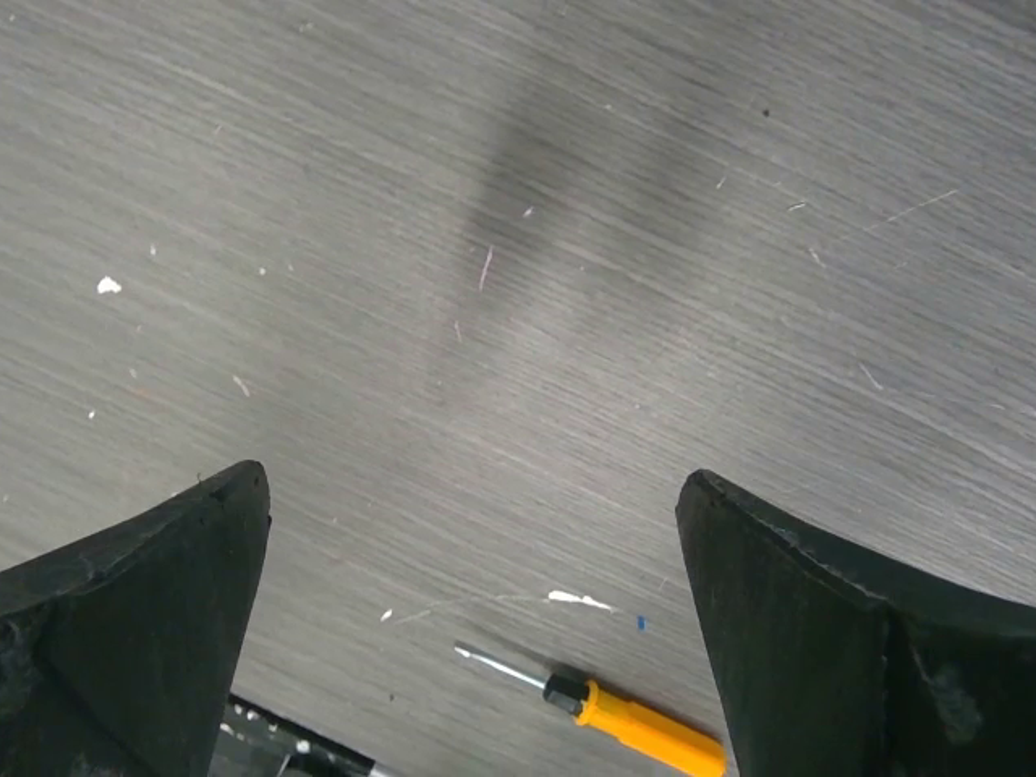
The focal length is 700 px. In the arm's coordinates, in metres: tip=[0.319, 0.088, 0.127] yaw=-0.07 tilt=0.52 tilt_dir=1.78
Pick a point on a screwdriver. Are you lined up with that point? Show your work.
Screwdriver: at (643, 729)
Going straight down, the gripper lands at: (525, 331)
Offset right in the picture ≈ 0.057 m
Offset up in the picture ≈ -0.179 m
Picture right, in the arm's axes = (cos(yaw), sin(yaw)) = (cos(-0.07), sin(-0.07)) = (0.998, -0.070)
Picture up, in the arm's axes = (-sin(yaw), cos(yaw)) = (0.070, 0.998)
Move = offset right × picture right + offset up × picture up = 0.057 × (0.998, -0.070) + (-0.179) × (0.070, 0.998) = (0.044, -0.183) m
New position = tip + move = (0.319, 0.088) + (0.044, -0.183) = (0.363, -0.095) m
Distance to move = √(0.044² + (-0.183)²) = 0.188 m
Lined up (within 0.02 m)? 0.188 ≥ 0.02, so no
